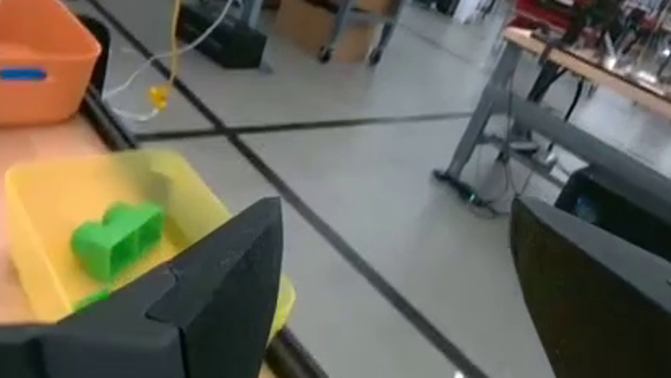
gripper tip distance to the yellow bin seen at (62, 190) - 34.0 centimeters
the green block seen at (112, 240) forward separation from the gripper tips along the approach axis - 21.4 centimeters
fingertip centering move for the green block seen at (112, 240) - left 17.1 centimeters, down 14.4 centimeters
